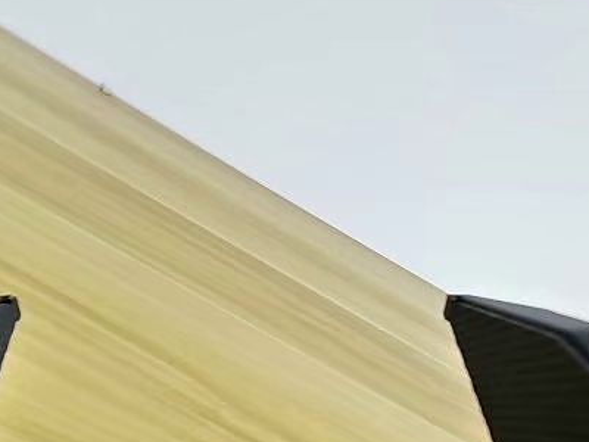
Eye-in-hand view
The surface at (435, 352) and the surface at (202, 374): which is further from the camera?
the surface at (435, 352)
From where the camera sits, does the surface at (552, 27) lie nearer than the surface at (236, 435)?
nope
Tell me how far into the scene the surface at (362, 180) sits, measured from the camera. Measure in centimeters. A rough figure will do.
about 56 cm
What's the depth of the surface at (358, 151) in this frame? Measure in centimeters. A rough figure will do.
about 55 cm
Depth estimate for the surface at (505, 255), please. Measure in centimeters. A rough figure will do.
about 58 cm
